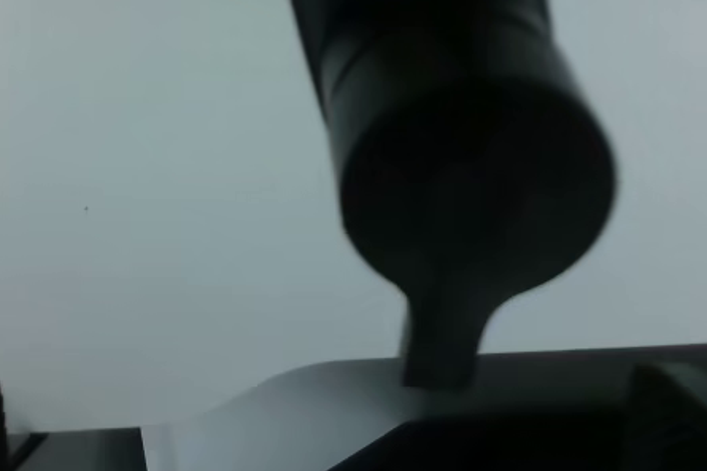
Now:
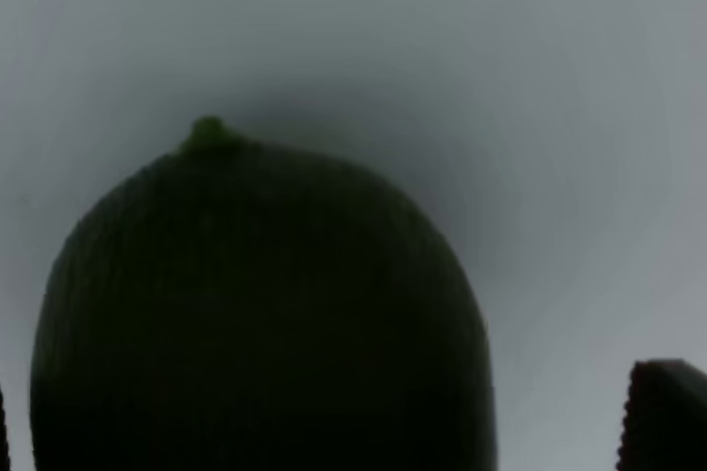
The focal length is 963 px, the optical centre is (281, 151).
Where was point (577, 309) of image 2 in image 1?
out of view
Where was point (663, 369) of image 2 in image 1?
on the gripper
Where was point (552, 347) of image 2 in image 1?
out of view
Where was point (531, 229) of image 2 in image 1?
out of view
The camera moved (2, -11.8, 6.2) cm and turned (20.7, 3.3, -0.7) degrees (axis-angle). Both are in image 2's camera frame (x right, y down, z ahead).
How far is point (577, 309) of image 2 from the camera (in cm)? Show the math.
Same point in image 1: out of view, so can't triangulate
Depth by eye ≈ 18.1 cm
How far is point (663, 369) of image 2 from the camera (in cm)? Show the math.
Same point in image 1: it moves with the camera, so can't triangulate
Depth by eye ≈ 10.9 cm
